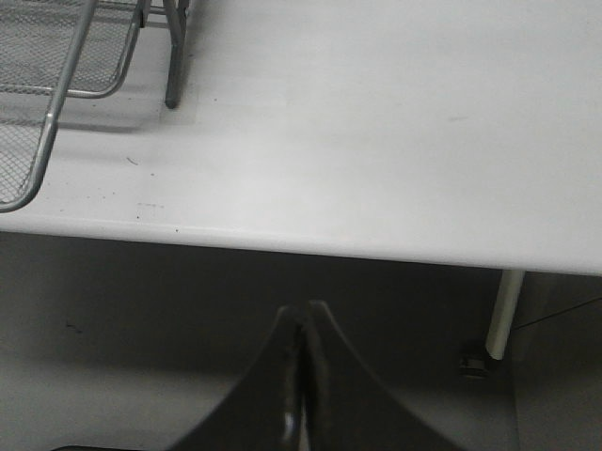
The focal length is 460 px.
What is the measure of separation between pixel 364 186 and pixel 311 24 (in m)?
0.173

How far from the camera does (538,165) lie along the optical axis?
383mm

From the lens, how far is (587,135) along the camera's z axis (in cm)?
39.6

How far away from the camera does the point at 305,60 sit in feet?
1.378

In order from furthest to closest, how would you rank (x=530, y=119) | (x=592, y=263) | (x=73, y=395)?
1. (x=73, y=395)
2. (x=530, y=119)
3. (x=592, y=263)

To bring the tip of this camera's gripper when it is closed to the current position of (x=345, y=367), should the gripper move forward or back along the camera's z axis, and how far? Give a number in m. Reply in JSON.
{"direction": "back", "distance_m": 0.035}

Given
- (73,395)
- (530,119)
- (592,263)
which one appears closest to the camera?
(592,263)

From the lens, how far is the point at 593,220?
0.366 meters

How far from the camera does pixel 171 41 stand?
399 millimetres

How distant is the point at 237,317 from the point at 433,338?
42.2 centimetres

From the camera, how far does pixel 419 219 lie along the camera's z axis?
0.362 meters

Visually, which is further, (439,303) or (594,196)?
(439,303)

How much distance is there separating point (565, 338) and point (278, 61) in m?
0.601

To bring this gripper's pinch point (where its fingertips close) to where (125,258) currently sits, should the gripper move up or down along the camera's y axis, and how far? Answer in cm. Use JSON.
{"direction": "down", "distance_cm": 5.9}

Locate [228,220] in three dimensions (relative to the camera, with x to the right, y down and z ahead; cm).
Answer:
(-5.4, 0.4, 35.8)

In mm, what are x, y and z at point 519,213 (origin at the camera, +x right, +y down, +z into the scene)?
(174, -1, 366)

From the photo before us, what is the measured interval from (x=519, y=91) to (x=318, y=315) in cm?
38.5

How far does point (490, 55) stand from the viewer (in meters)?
0.427

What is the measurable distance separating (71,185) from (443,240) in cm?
29.1

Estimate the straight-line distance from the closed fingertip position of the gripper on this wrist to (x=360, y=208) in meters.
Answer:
0.255

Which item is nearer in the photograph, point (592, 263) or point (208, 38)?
point (592, 263)

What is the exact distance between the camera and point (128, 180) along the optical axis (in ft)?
1.207

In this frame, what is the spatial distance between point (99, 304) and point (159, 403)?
0.253m

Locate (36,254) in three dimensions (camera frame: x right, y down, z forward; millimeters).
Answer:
(-593, 90, 1058)

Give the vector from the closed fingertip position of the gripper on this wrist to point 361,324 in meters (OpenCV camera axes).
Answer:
(0.134, 0.205, 0.882)

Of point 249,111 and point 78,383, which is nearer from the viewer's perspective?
point 249,111

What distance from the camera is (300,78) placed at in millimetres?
412
